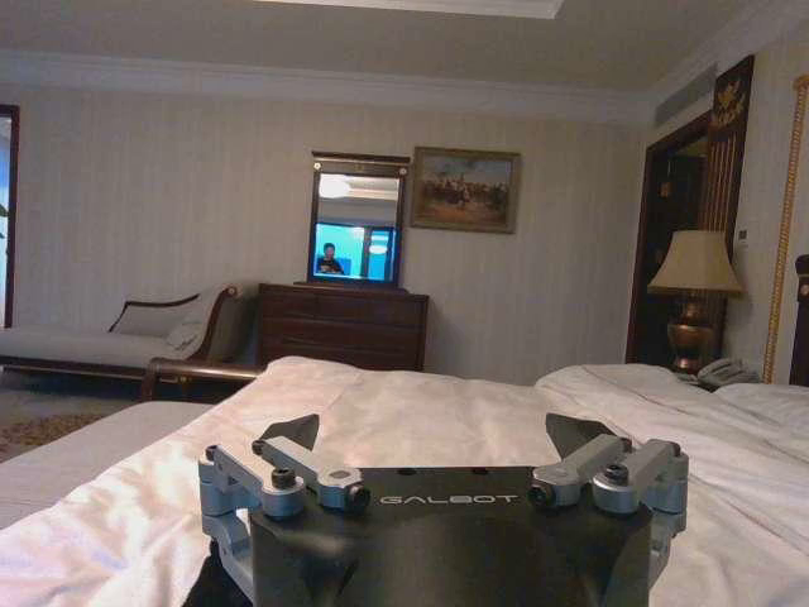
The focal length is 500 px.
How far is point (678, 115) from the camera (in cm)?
319.5
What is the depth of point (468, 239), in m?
3.691
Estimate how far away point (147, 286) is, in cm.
373.3
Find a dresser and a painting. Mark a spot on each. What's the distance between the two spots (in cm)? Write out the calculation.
Dresser: pixel (360, 328), depth ≈ 326.7 cm
Painting: pixel (464, 189), depth ≈ 366.8 cm
Difference in the image plane ≈ 124.1 cm
Depth difference = 366.8 - 326.7 = 40.1 cm
Distance = √(difference in the image plane² + depth difference²) = √(124.1² + 40.1²) = 130.4 cm
